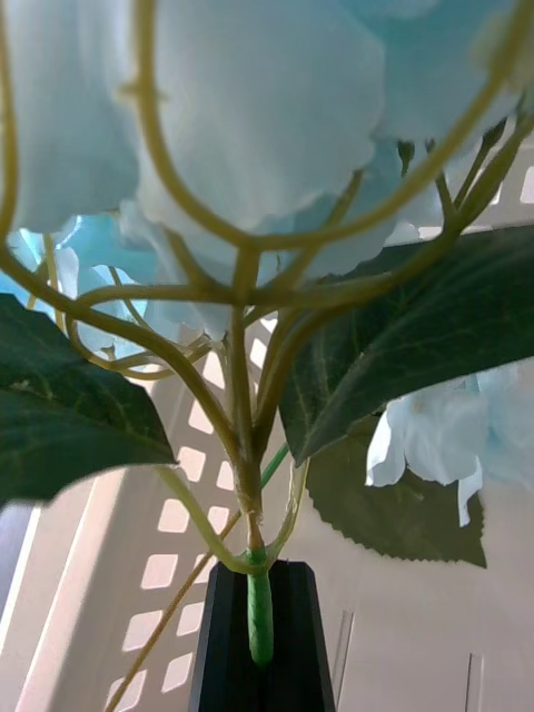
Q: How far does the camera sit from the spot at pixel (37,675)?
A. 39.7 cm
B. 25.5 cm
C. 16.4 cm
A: C
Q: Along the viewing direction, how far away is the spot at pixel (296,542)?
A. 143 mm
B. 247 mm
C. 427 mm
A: B
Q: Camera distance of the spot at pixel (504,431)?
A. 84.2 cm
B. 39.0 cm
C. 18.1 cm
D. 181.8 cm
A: C
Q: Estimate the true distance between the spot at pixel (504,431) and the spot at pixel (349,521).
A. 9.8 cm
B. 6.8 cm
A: A
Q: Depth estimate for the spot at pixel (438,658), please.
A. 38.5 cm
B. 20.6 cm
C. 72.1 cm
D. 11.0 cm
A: B
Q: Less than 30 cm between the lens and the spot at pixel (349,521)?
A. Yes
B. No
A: A
